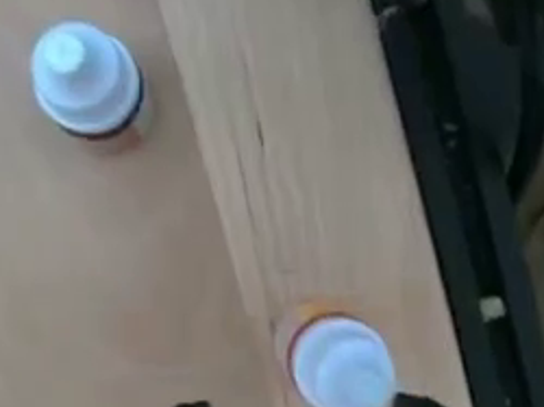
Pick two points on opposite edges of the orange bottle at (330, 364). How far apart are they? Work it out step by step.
Real size: about 1.8 cm
Edges: (295, 382), (382, 338)
Size in pixels = sqrt((382 - 295)^2 + (382 - 338)^2) = 97 px
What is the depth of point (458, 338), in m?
0.163
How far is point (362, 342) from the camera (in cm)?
11.9
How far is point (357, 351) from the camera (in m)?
0.118
